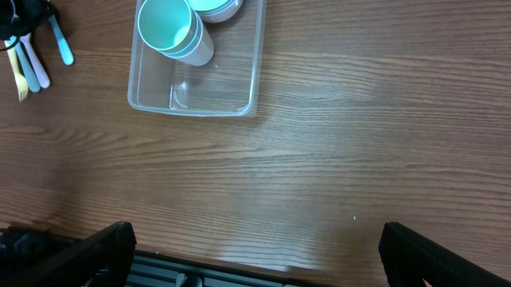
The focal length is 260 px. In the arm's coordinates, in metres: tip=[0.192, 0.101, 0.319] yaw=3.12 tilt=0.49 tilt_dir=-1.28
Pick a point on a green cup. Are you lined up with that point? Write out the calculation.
Green cup: pixel (168, 23)
Spot straight below the gripper: (286, 170)
Offset right in the image ~ -0.168 m
Offset up in the image ~ 0.215 m
Image right, in the arm's axes = (cos(yaw), sin(yaw)) = (cos(3.12), sin(3.12)) = (-1.000, 0.022)
Image up, in the arm's axes = (-sin(yaw), cos(yaw)) = (-0.022, -1.000)
Move = offset right * image right + offset up * image up = -0.168 * (-1.000, 0.022) + 0.215 * (-0.022, -1.000) = (0.163, -0.219) m
Target = tip + move = (0.192, 0.101) + (0.163, -0.219) = (0.355, -0.118) m
Distance to move = sqrt(0.163**2 + (-0.219)**2) = 0.273 m
Lined up (within 0.02 m)? 0.273 >= 0.02, so no
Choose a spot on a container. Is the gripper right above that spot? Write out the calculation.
Container: pixel (178, 88)
Spot straight below the gripper: (286, 170)
Offset right in the image ~ -0.193 m
Offset up in the image ~ 0.142 m
Image right, in the arm's axes = (cos(yaw), sin(yaw)) = (cos(3.12), sin(3.12)) = (-1.000, 0.022)
Image up, in the arm's axes = (-sin(yaw), cos(yaw)) = (-0.022, -1.000)
Move = offset right * image right + offset up * image up = -0.193 * (-1.000, 0.022) + 0.142 * (-0.022, -1.000) = (0.190, -0.146) m
Target = tip + move = (0.192, 0.101) + (0.190, -0.146) = (0.382, -0.045) m
Distance to move = sqrt(0.190**2 + (-0.146)**2) = 0.240 m
Lined up (within 0.02 m)? 0.240 >= 0.02, so no
